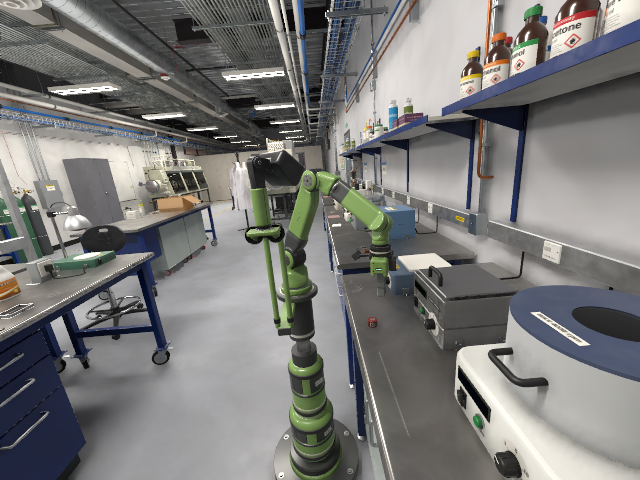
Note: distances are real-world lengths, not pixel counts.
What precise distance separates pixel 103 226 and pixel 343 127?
223.11 inches

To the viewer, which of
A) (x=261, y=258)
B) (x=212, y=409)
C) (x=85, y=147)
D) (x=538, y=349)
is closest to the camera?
(x=538, y=349)

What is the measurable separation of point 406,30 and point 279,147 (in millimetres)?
5009

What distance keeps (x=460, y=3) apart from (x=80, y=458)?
316.5 cm

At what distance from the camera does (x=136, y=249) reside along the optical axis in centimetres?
341.5

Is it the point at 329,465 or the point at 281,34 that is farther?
the point at 281,34

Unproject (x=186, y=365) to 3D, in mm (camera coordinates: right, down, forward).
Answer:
(-1048, 985, 2130)

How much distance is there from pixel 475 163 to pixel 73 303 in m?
2.198

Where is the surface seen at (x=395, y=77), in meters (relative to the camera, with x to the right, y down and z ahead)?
(0.710, -1.527, 2.551)

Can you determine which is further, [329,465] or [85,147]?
[85,147]

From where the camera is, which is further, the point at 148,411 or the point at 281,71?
the point at 281,71

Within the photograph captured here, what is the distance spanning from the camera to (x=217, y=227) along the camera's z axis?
757.0cm

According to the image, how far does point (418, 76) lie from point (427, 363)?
208.1cm

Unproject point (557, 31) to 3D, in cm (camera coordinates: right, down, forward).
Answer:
(54.5, -47.8, 62.2)

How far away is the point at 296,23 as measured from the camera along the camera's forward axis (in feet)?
11.314

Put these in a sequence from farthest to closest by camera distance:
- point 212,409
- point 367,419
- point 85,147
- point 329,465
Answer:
point 85,147 → point 212,409 → point 329,465 → point 367,419

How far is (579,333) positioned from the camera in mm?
406

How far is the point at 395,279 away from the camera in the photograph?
3.479ft

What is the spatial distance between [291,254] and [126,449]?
1538mm

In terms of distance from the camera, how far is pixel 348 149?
443.9 cm

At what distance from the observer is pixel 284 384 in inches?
73.16

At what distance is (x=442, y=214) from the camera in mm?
1722

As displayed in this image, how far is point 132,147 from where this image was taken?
9574 millimetres
